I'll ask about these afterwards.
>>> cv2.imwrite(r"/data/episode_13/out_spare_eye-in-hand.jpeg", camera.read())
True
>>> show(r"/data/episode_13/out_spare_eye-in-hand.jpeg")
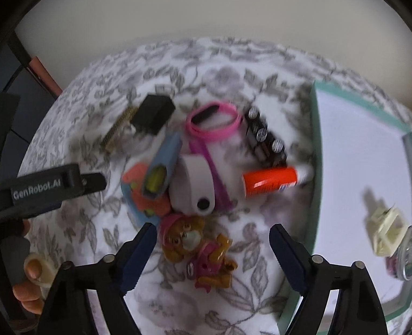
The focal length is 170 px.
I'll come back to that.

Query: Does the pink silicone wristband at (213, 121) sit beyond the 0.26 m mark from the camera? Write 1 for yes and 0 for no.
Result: 0
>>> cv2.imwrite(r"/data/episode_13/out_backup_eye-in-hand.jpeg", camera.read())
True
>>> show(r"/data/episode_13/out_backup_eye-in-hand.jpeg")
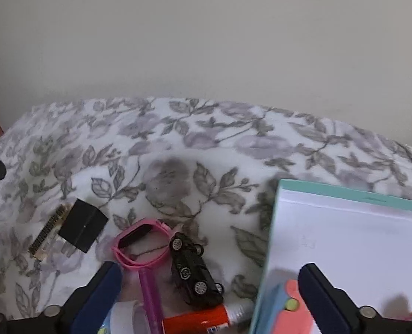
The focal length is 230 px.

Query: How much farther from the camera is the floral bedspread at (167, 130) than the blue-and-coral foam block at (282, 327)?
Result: Approximately 0.214 m.
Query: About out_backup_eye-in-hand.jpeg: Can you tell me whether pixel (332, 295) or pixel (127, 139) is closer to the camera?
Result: It's pixel (332, 295).
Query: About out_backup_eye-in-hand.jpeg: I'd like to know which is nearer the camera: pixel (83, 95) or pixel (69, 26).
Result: That's pixel (69, 26).
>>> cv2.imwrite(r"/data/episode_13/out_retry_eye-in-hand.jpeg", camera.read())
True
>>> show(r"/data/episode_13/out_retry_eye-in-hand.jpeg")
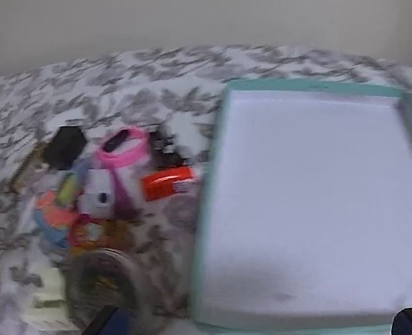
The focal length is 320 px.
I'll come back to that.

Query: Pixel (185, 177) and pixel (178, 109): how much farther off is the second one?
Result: By about 0.109 m.
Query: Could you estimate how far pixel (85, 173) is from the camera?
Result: I'd say 0.298 m.
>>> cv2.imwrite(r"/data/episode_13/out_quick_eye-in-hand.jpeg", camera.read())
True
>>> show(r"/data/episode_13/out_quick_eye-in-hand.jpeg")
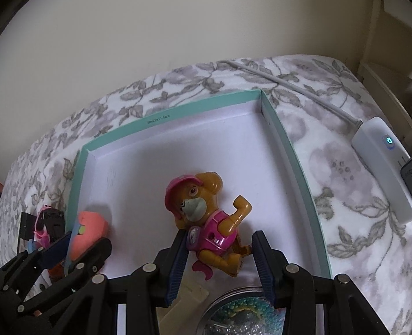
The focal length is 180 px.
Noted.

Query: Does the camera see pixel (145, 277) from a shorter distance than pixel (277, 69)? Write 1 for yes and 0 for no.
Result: 1
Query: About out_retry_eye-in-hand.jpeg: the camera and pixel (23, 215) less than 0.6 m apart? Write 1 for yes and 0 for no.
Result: 1
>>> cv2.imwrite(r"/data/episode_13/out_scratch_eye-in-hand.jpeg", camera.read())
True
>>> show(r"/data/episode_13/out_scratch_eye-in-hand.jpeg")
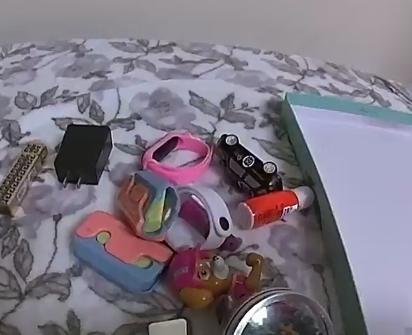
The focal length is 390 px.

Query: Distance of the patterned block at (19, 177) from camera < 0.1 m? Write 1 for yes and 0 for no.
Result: 0
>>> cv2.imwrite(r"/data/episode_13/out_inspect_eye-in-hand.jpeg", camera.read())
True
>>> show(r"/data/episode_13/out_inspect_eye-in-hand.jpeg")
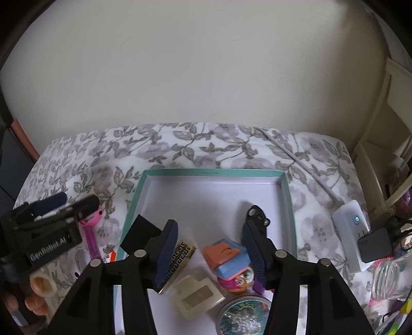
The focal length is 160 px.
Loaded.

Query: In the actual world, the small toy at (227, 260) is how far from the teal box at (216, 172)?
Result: Around 0.140 m.
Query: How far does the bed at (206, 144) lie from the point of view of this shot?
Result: Roughly 0.311 m.
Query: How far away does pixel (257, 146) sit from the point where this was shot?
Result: That's 0.293 m.
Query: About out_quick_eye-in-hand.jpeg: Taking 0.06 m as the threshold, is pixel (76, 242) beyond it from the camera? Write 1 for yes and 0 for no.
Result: 1
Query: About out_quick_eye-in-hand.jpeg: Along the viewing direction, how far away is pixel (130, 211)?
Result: Around 0.160 m.
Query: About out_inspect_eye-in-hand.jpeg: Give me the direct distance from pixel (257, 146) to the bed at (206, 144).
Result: roughly 0.102 m
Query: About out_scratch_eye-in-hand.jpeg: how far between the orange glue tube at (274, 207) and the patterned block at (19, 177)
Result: Somewhere around 0.213 m.
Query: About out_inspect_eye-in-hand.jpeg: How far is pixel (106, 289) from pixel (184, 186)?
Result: That's roughly 0.206 m.
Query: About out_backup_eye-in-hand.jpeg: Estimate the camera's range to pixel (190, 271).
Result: About 0.162 m.
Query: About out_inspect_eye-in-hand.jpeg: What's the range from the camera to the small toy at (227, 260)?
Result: Close to 0.123 m.
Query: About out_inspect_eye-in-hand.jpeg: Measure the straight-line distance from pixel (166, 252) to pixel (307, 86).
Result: Just about 0.375 m.
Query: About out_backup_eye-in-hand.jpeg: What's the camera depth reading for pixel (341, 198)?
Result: Roughly 0.201 m from the viewpoint.
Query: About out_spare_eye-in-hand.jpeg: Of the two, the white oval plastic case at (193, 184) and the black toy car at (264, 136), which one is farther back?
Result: The black toy car is further.
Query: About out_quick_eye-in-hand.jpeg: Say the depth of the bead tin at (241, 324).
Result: It's about 0.072 m away.
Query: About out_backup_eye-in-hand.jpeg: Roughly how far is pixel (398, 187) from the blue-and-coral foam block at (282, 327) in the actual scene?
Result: About 0.232 m, straight-line.
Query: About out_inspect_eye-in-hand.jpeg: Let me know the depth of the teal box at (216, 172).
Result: Roughly 0.237 m from the viewpoint.
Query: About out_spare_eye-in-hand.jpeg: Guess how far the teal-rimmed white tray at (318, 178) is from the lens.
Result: Roughly 0.123 m from the viewpoint.
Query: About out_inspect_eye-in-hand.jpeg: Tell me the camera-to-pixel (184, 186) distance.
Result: Its depth is about 0.254 m.
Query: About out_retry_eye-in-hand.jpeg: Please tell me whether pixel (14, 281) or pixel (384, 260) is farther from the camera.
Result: It's pixel (14, 281).
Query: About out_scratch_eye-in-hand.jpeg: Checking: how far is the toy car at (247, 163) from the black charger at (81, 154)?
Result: It's about 0.139 m.
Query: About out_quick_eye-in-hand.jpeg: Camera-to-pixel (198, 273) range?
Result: Looks like 0.119 m.
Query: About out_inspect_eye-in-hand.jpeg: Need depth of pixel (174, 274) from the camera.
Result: 0.167 m from the camera.
